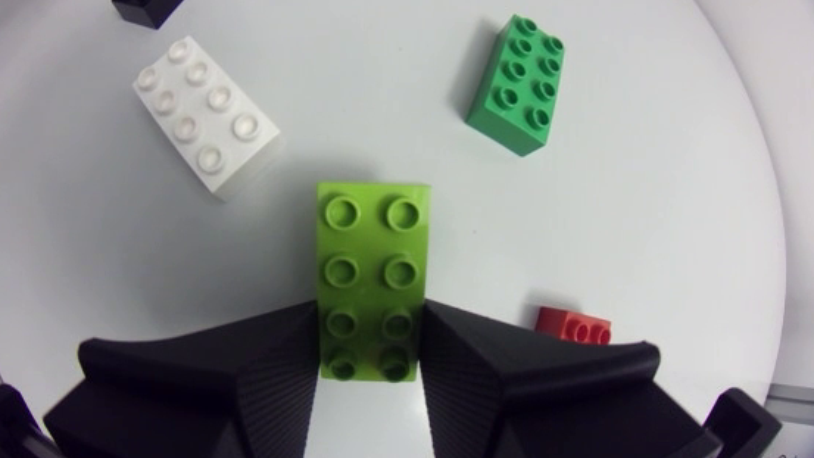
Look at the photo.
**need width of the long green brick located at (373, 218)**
About 3.1 centimetres across.

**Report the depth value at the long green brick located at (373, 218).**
Looks like 9.3 centimetres.

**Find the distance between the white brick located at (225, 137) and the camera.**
Looks like 10.3 centimetres.

